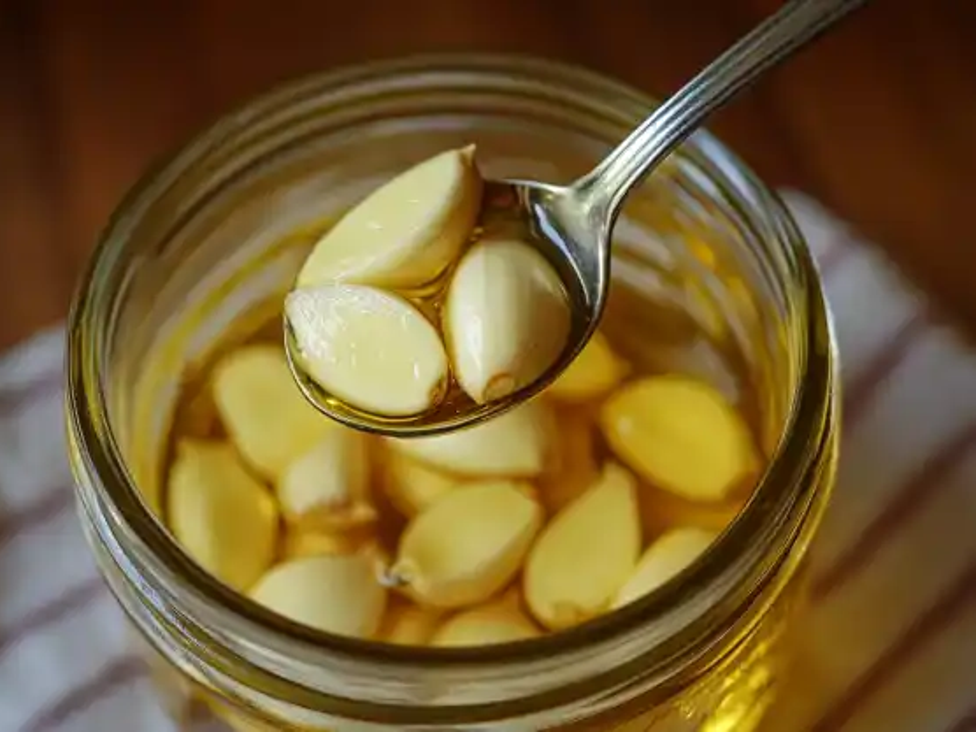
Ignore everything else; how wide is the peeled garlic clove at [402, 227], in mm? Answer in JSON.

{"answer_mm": 12}

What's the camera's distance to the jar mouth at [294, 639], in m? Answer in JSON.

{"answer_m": 0.272}

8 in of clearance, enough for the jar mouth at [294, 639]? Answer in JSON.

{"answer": true}

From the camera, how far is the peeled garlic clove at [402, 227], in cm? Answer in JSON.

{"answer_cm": 30.1}

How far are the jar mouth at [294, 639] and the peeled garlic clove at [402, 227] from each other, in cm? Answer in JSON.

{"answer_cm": 5.4}

